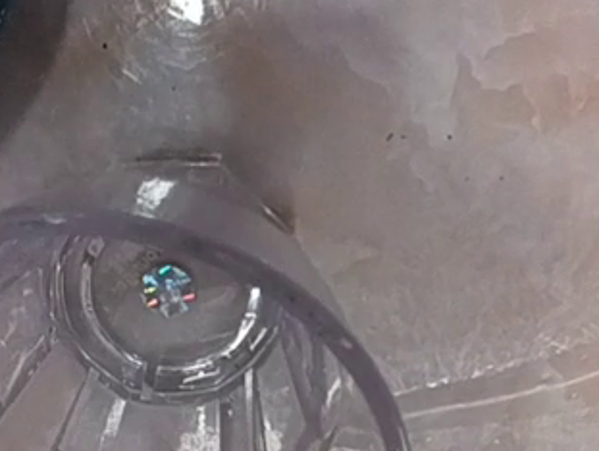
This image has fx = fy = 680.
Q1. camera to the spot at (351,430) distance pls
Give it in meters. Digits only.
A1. 0.178

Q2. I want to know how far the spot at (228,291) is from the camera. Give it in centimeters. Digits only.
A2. 16.9

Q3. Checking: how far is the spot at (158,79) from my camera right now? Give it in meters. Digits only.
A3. 0.155

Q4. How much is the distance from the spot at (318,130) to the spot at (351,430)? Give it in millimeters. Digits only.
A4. 80

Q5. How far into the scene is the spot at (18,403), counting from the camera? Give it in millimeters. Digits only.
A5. 164

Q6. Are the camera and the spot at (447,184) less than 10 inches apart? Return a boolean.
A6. True

